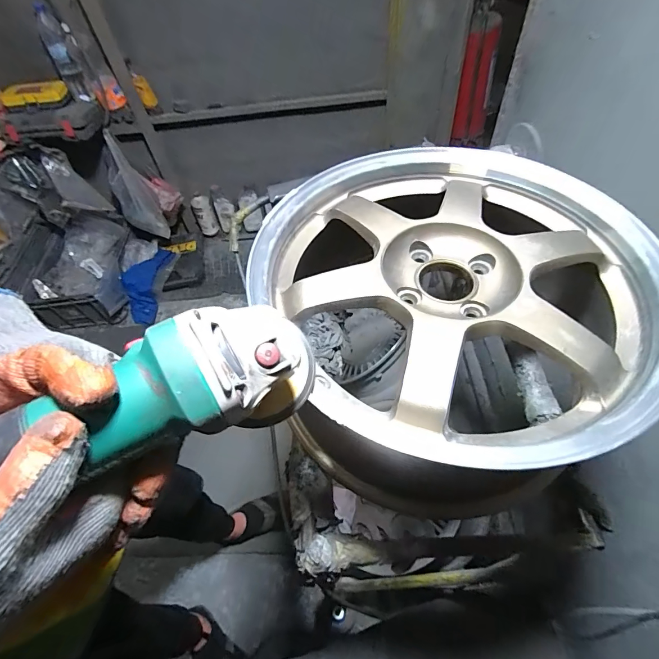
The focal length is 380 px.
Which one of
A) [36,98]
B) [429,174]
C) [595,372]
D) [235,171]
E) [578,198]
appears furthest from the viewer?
[235,171]

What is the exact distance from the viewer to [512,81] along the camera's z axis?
34.92 inches

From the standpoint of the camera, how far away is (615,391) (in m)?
0.336

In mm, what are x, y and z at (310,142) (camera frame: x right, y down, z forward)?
(-76, -731, 1470)

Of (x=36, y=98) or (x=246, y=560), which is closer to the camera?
(x=246, y=560)

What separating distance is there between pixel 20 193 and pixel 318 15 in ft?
4.024

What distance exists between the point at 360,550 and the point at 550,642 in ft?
1.426

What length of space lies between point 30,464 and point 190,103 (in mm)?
1513

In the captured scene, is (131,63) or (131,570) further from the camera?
(131,63)

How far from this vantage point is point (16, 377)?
0.213 metres

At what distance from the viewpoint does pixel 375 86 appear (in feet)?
4.520

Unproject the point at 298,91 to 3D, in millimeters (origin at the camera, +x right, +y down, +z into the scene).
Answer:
(-114, -888, 1400)

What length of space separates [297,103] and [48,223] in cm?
109.2

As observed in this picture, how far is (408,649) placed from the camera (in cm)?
60.5

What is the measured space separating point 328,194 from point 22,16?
1313mm

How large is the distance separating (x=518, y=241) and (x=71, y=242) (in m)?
1.766

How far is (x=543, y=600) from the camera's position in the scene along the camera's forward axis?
0.626 meters

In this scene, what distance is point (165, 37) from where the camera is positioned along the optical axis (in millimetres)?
1218

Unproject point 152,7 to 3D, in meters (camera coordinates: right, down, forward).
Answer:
(-0.544, -0.992, 1.155)

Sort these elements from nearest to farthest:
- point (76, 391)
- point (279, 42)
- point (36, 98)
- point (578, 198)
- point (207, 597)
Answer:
point (76, 391) < point (578, 198) < point (207, 597) < point (36, 98) < point (279, 42)

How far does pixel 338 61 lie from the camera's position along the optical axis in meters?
1.378

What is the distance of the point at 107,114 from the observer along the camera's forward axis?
1289mm

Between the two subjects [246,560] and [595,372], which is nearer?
[595,372]
